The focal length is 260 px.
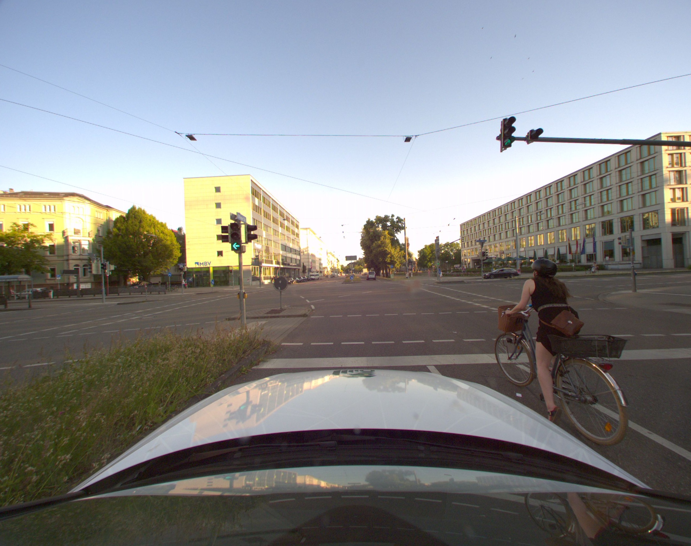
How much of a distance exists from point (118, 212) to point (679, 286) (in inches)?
3046

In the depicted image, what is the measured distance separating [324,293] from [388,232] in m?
46.2

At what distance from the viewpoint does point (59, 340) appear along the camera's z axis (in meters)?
8.20

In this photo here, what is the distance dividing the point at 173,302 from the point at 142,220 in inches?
1525

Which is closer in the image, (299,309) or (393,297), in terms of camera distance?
(299,309)

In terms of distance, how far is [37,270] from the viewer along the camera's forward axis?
40986 millimetres

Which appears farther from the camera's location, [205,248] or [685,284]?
[205,248]

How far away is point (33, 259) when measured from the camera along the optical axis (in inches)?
1509

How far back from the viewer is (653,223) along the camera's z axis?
1800 inches

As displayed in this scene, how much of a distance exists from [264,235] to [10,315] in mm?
46115

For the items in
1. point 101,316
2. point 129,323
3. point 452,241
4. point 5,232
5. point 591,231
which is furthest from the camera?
point 591,231

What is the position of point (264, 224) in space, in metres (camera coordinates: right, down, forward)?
(-20.60, -11.13, 62.38)

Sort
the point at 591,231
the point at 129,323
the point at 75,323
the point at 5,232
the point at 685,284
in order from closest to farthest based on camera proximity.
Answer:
the point at 129,323 → the point at 75,323 → the point at 685,284 → the point at 5,232 → the point at 591,231

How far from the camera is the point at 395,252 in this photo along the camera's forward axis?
5796cm

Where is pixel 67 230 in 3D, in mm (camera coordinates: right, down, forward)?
(-48218, -6906, 44082)

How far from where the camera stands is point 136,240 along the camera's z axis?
44470 millimetres

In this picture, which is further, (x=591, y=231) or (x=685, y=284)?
(x=591, y=231)

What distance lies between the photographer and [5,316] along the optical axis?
51.3ft

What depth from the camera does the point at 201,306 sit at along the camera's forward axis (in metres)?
16.0

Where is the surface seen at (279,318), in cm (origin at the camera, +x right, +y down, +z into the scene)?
(-259, 170, 943)

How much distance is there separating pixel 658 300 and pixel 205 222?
202 ft

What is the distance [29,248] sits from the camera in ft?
130

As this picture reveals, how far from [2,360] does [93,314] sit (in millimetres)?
10903
